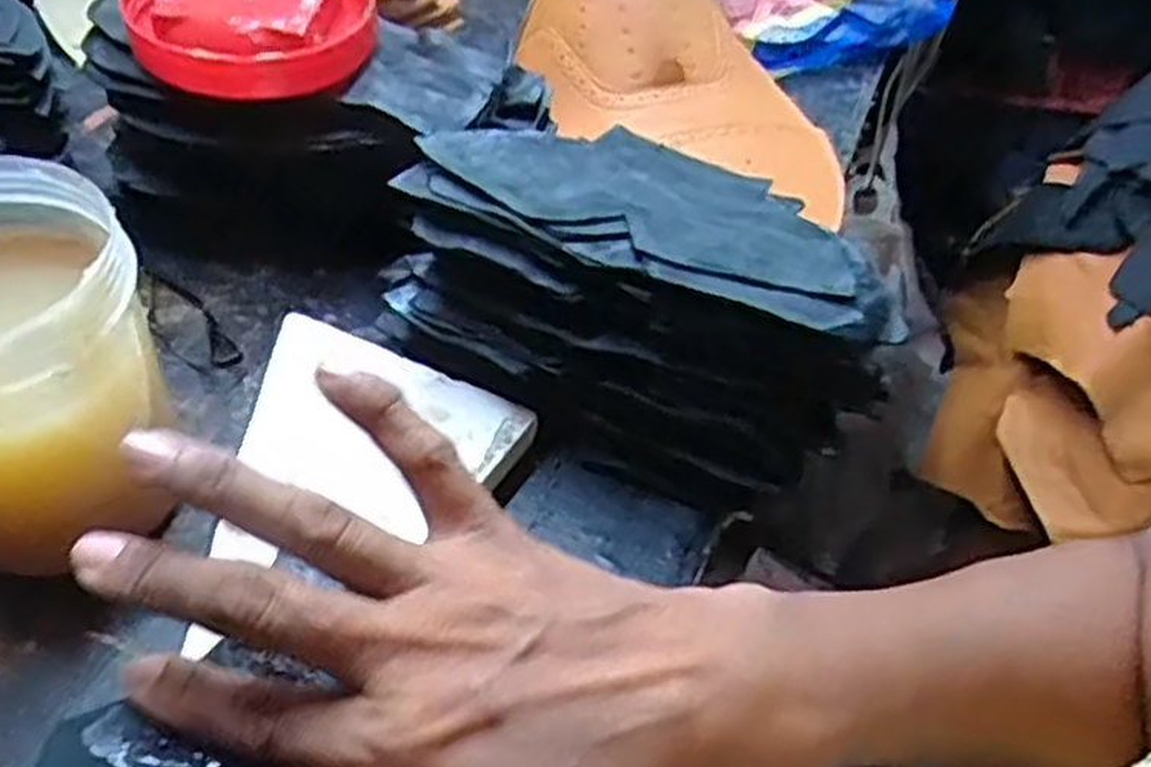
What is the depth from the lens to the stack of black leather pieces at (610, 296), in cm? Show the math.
Edges: (419, 144), (877, 398)
Real span parallel to the image plane: about 24.1 cm
Apparent span = sqrt((877 - 419)^2 + (398 - 144)^2) = 524 px
Focal length: about 980 px
Distance = focal length * real span / apparent span = 980 * 24.1 / 524 = 45.1 cm
